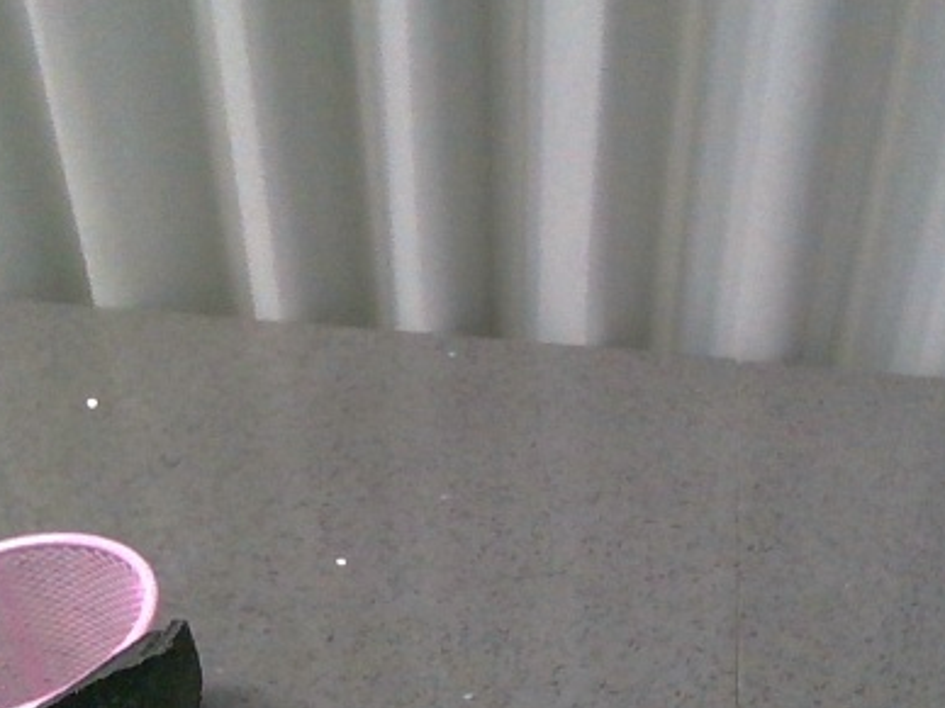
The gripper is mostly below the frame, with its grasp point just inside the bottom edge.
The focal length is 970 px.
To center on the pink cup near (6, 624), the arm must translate left.
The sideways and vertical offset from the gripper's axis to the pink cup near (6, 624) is 186 mm left and 150 mm down.
